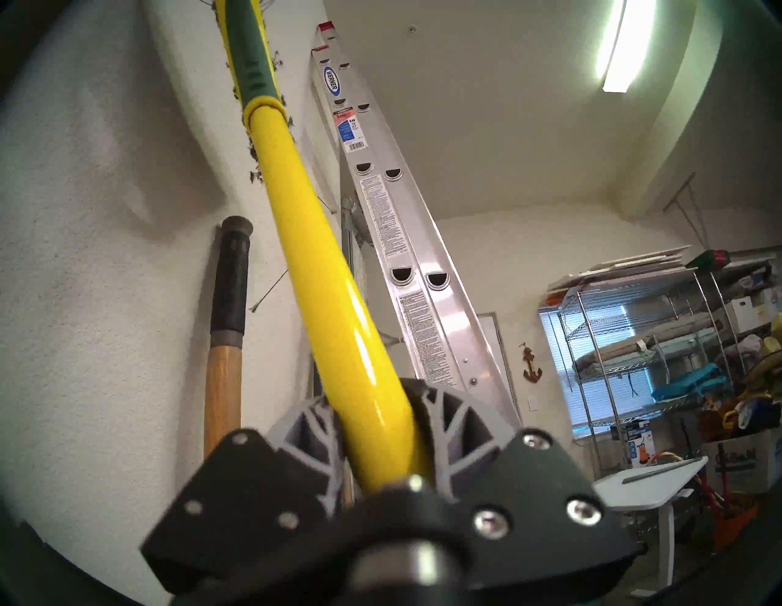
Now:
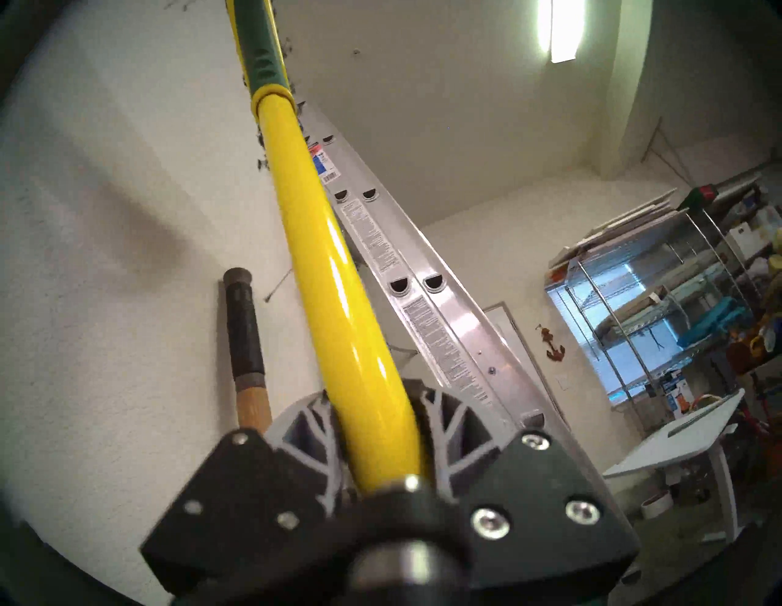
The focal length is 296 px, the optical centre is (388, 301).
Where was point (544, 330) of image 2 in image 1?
[527, 350]
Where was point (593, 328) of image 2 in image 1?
[574, 359]
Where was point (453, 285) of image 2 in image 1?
[455, 286]
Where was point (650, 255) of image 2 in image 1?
[647, 303]
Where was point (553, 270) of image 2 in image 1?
[551, 294]
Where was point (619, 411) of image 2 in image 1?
[579, 445]
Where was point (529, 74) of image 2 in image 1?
[578, 96]
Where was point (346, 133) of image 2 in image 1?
[382, 107]
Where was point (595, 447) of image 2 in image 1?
hidden
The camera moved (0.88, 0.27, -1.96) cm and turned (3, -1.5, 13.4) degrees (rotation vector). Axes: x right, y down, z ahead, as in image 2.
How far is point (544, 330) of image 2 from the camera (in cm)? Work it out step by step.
In image 1: (527, 350)
Lens distortion: small
With the camera's turn undone = (527, 350) rotated by (-3, 1.5, -13.4) degrees = (547, 331)
Parallax in x = 547 - 544 = 3 px, too small to triangulate
Estimated depth ≈ 253.2 cm
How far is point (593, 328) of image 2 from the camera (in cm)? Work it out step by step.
In image 1: (574, 359)
Lens distortion: too large to triangulate
Estimated depth ≈ 235.7 cm
